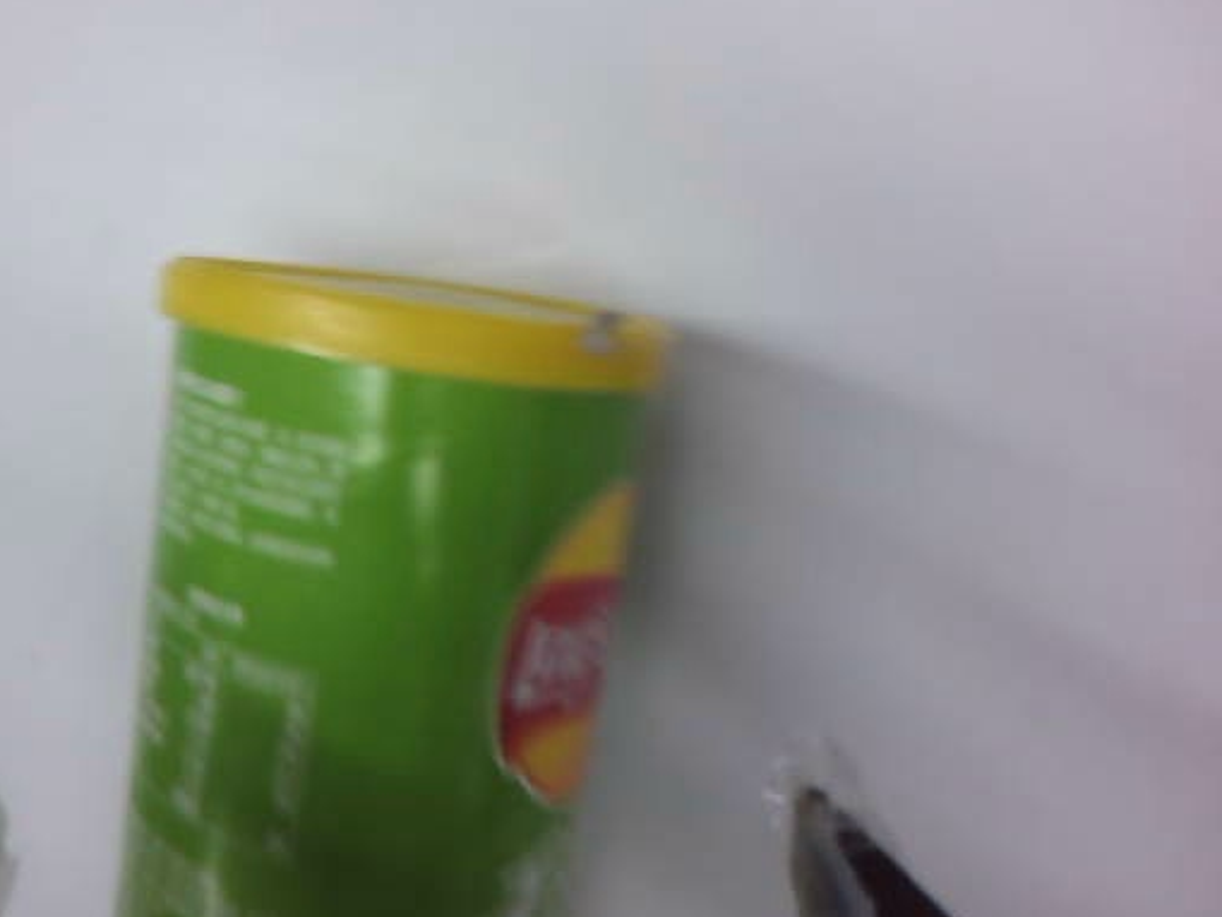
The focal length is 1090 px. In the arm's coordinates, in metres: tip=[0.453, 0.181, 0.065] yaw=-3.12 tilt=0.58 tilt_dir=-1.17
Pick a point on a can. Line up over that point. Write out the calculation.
Can: pixel (370, 634)
Spot straight below the gripper: (456, 708)
Offset right in the picture ≈ -0.010 m
Offset up in the picture ≈ 0.008 m
Picture right, in the arm's axes = (cos(yaw), sin(yaw)) = (cos(-3.12), sin(-3.12)) = (-1.000, -0.022)
Picture up, in the arm's axes = (-sin(yaw), cos(yaw)) = (0.022, -1.000)
Move = offset right · picture right + offset up · picture up = -0.010 · (-1.000, -0.022) + 0.008 · (0.022, -1.000) = (0.010, -0.008) m
New position = tip + move = (0.453, 0.181) + (0.010, -0.008) = (0.463, 0.173) m
Distance to move = √(0.010² + (-0.008)²) = 0.013 m
Already lined up (within 0.02 m)? 0.013 < 0.02, so yes
